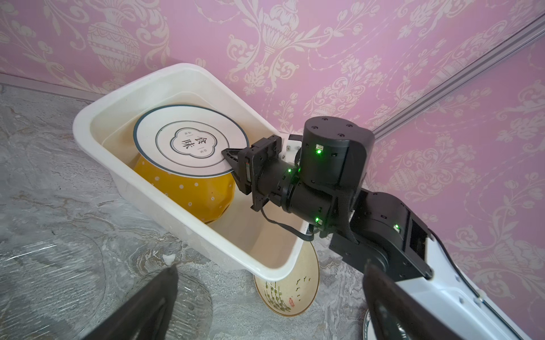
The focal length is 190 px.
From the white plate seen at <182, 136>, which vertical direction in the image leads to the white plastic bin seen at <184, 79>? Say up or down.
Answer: Up.
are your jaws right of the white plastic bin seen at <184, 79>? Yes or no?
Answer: Yes.
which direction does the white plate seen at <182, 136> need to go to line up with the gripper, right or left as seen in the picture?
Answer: Right.
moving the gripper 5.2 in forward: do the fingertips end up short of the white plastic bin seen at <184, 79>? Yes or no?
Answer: Yes.
